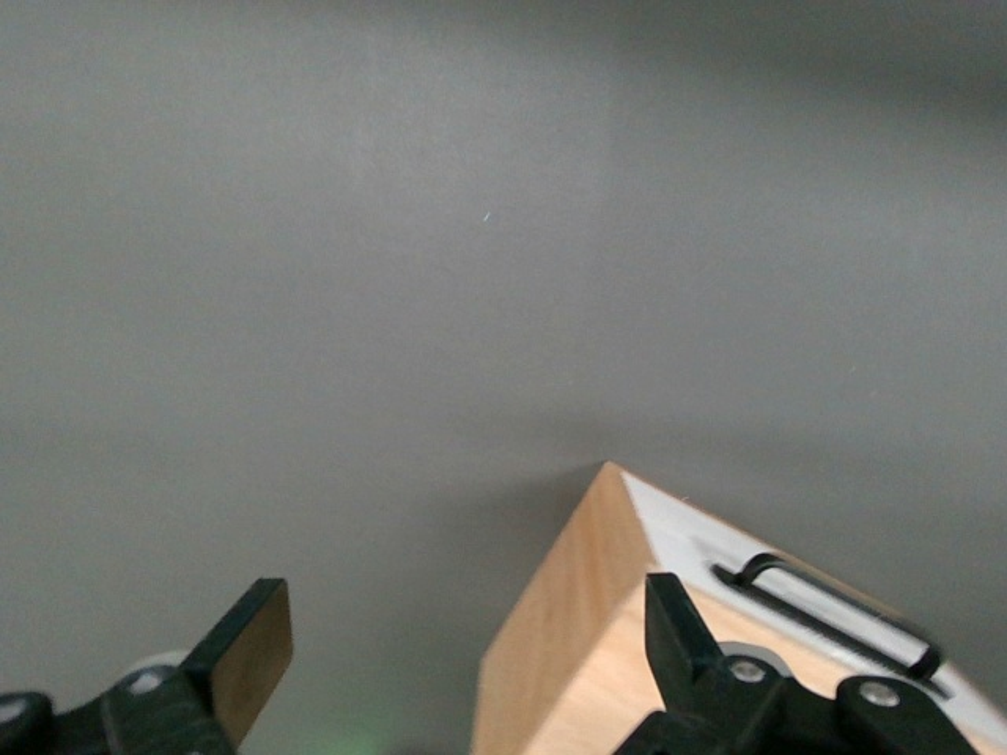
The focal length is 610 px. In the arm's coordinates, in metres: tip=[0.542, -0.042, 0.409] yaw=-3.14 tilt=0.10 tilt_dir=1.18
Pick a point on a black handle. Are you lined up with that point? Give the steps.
Black handle: at (763, 562)
Going straight down, the gripper lands at: (515, 369)
Error right in the image: about 0.184 m
Error up in the image: about -0.121 m
Image right, in the arm's axes = (cos(yaw), sin(yaw)) = (cos(-3.14), sin(-3.14)) = (-1.000, -0.002)
Image up, in the arm's axes = (-sin(yaw), cos(yaw)) = (0.002, -1.000)
Move = error right * image right + error up * image up = 0.184 * (-1.000, -0.002) + (-0.121) * (0.002, -1.000) = (-0.184, 0.121) m
New position = tip + move = (0.542, -0.042) + (-0.184, 0.121) = (0.358, 0.079) m
Distance to move = sqrt((-0.184)^2 + 0.121^2) = 0.220 m
Lined up (within 0.02 m)? 0.220 >= 0.02, so no
